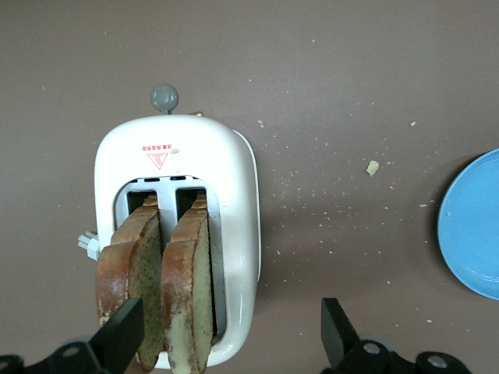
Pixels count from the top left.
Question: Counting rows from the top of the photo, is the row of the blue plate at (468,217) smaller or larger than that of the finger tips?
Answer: Smaller.

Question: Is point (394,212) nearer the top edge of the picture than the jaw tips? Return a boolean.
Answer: True.

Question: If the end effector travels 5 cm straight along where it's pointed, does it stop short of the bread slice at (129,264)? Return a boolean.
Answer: False

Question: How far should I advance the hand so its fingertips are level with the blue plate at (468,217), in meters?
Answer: 0.225 m.

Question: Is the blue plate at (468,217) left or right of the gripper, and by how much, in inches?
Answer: Right 11.5 in.

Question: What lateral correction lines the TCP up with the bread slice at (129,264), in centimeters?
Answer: Left 6.5 cm.

